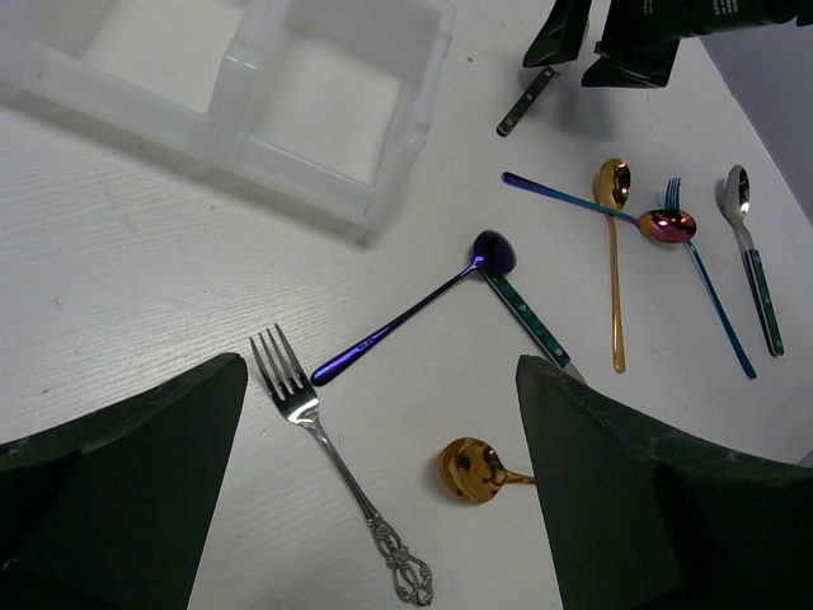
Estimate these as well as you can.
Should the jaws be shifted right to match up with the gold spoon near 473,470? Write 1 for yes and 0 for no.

1

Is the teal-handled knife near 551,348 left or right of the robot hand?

right

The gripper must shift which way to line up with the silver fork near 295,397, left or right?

left

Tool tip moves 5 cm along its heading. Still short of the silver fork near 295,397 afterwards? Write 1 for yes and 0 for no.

1

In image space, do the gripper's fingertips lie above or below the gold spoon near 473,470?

above

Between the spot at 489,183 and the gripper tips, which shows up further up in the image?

the spot at 489,183

